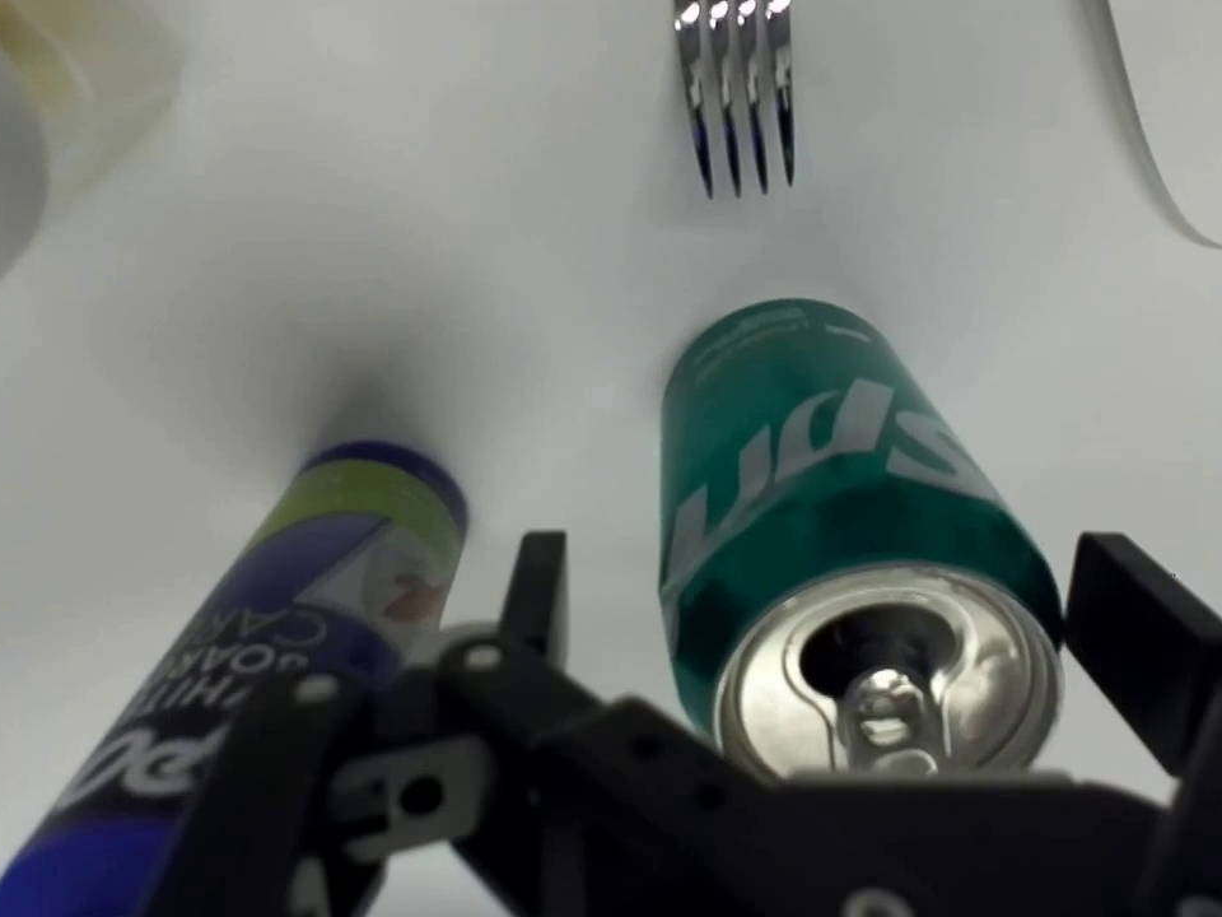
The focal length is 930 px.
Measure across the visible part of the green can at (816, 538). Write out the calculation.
Physical span ≈ 6.4 cm
Endpoints: (661, 538), (1030, 538)
Span in the image = 1030 − 661 = 369 px
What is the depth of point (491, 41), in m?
0.205
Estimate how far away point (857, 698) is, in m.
0.148
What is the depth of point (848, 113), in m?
0.212
